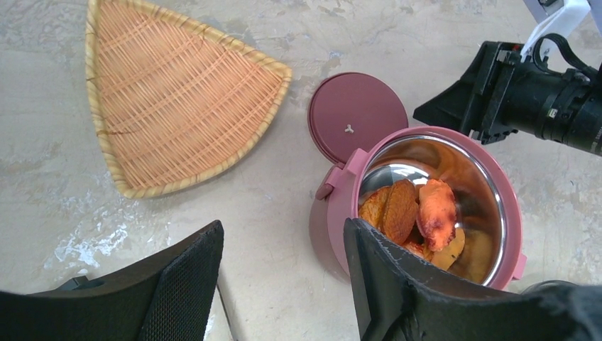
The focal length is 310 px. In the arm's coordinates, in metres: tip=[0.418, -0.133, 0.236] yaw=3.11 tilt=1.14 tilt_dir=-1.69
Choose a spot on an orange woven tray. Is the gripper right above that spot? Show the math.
Orange woven tray: pixel (187, 89)
Where the gripper would land: (259, 245)
Offset right in the picture ~ -0.097 m
Offset up in the picture ~ 0.181 m
Picture right, in the arm's axes = (cos(yaw), sin(yaw)) = (cos(3.11), sin(3.11)) = (-1.000, 0.032)
Picture up, in the arm's axes = (-sin(yaw), cos(yaw)) = (-0.032, -1.000)
Move = offset right * picture right + offset up * picture up = -0.097 * (-1.000, 0.032) + 0.181 * (-0.032, -1.000) = (0.091, -0.184) m
Target = tip + move = (0.418, -0.133) + (0.091, -0.184) = (0.509, -0.317) m
Length of the move = sqrt(0.091**2 + (-0.184)**2) = 0.205 m
Lined up (within 0.02 m)? 0.205 >= 0.02, so no
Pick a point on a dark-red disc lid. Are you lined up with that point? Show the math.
Dark-red disc lid: pixel (356, 114)
Where the gripper would land: (259, 245)
Offset right in the picture ~ 0.121 m
Offset up in the picture ~ 0.173 m
Picture right, in the arm's axes = (cos(yaw), sin(yaw)) = (cos(3.11), sin(3.11)) = (-1.000, 0.032)
Picture up, in the arm's axes = (-sin(yaw), cos(yaw)) = (-0.032, -1.000)
Move = offset right * picture right + offset up * picture up = 0.121 * (-1.000, 0.032) + 0.173 * (-0.032, -1.000) = (-0.127, -0.169) m
Target = tip + move = (0.418, -0.133) + (-0.127, -0.169) = (0.291, -0.302) m
Length of the move = sqrt((-0.127)**2 + (-0.169)**2) = 0.211 m
Lined up (within 0.02 m)? 0.211 >= 0.02, so no
